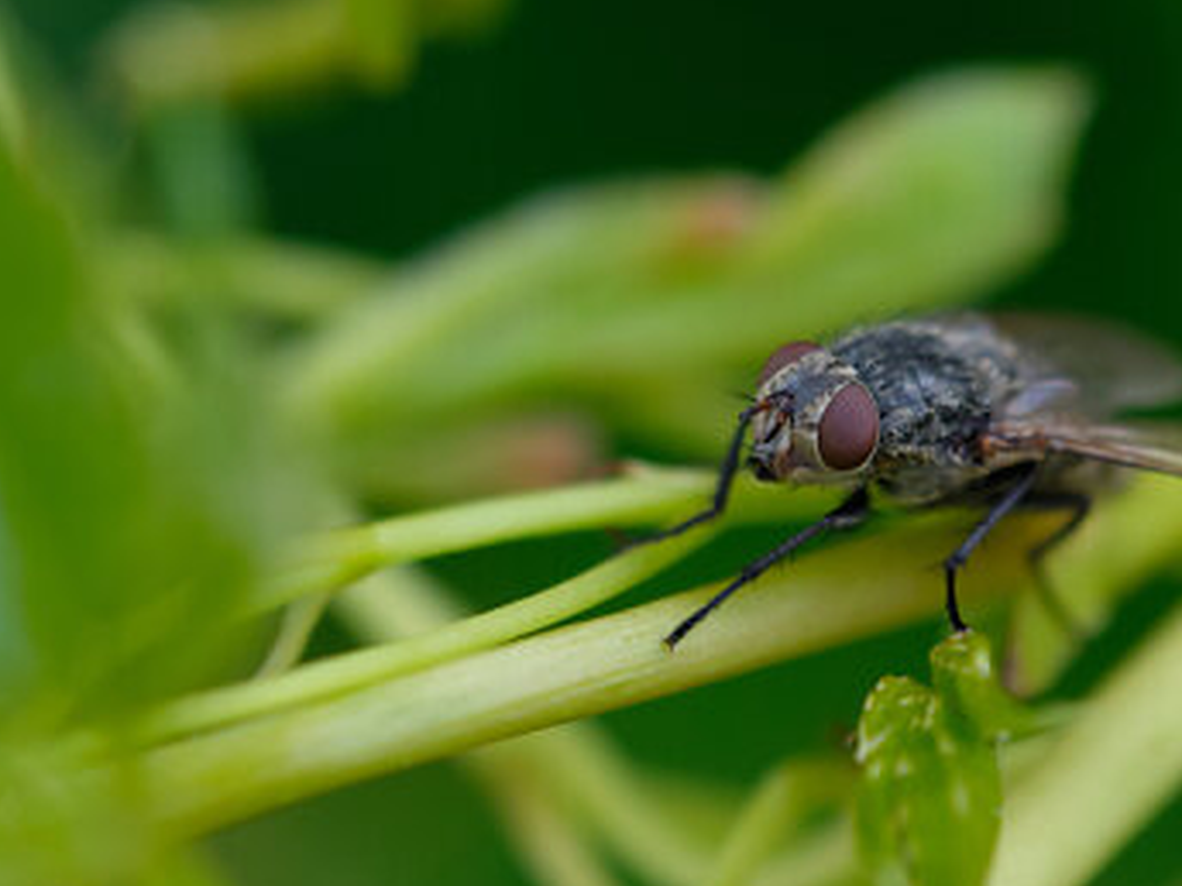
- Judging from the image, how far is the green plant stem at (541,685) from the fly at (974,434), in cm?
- 2 cm
